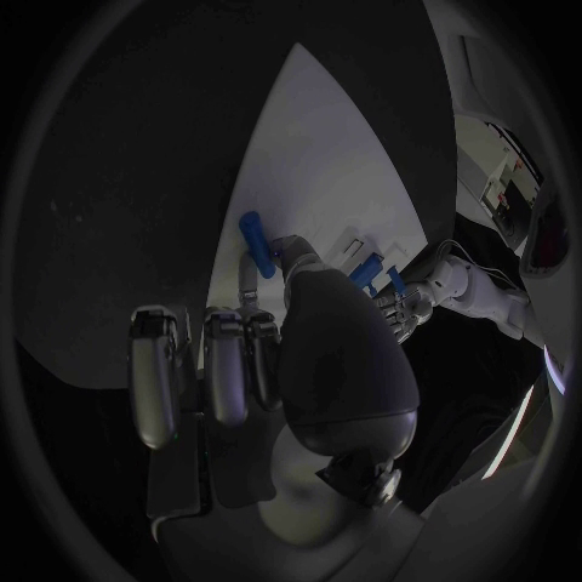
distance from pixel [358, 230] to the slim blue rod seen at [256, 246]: 0.115 metres
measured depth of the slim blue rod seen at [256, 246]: 0.116 metres
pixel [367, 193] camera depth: 0.134 metres
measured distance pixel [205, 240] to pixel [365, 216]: 0.154 metres
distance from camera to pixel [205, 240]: 0.115 metres
